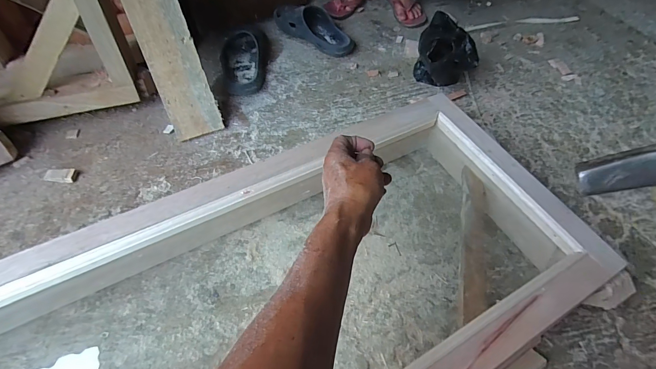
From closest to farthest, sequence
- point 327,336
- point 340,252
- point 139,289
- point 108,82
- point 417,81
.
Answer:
point 327,336, point 340,252, point 139,289, point 108,82, point 417,81

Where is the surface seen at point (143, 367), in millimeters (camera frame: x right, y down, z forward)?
(-272, 270, 485)

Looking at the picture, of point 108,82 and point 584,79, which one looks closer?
point 108,82

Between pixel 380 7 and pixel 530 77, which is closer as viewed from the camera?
pixel 530 77

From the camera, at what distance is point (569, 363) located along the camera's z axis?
518 mm

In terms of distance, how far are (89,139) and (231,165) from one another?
339 millimetres

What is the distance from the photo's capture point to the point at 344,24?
1.05 m

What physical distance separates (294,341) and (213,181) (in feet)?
1.22

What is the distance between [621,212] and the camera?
0.68 metres

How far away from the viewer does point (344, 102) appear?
84.5cm

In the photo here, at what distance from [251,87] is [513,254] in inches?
27.11

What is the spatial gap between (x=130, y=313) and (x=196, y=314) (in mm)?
105

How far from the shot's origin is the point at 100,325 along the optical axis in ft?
1.69

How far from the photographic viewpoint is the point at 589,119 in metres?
0.84

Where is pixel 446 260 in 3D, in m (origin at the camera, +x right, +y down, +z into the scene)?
(0.219, 0.141, 0.610)

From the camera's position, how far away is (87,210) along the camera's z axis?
0.64 m

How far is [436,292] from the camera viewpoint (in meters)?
0.57

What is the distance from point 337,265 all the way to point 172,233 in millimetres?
331

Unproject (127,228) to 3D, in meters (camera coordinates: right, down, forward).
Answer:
(-0.297, 0.065, 0.487)

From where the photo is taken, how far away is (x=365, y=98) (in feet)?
2.81

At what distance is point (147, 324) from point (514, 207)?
0.64m

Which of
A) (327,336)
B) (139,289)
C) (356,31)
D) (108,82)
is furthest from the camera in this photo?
(356,31)
